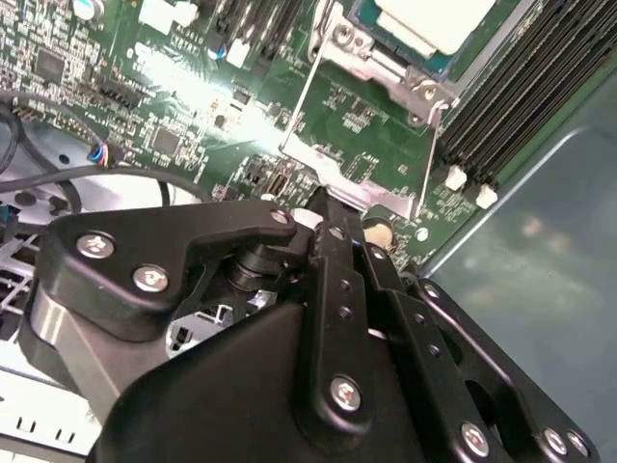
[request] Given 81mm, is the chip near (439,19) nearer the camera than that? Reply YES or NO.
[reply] NO.
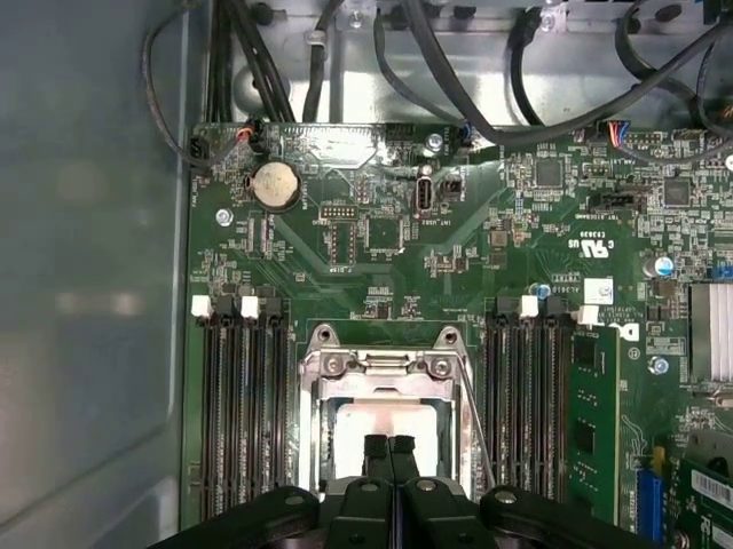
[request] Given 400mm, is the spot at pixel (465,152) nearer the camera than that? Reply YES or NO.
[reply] YES.
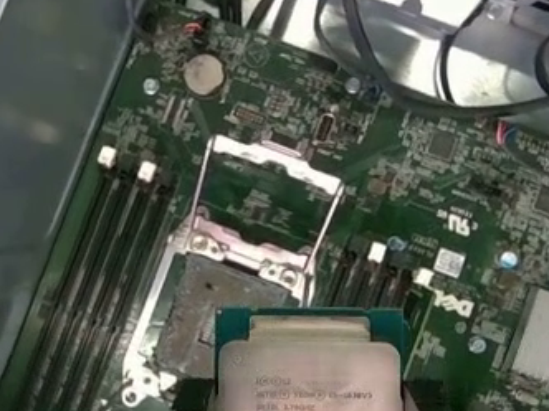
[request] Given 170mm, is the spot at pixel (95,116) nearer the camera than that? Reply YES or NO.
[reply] NO.
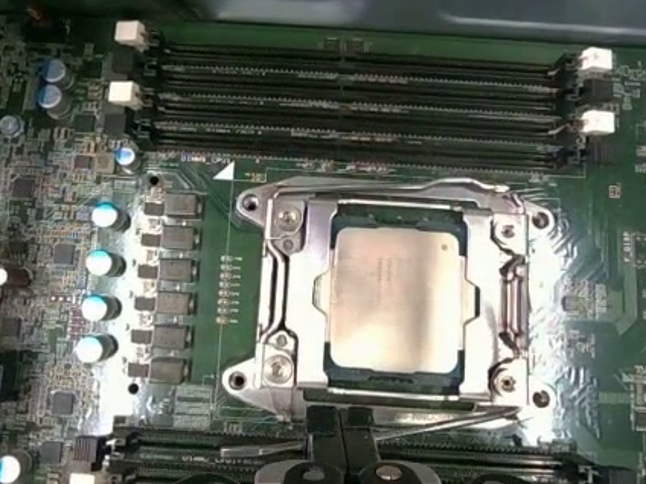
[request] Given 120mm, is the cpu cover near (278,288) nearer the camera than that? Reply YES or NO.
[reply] NO.
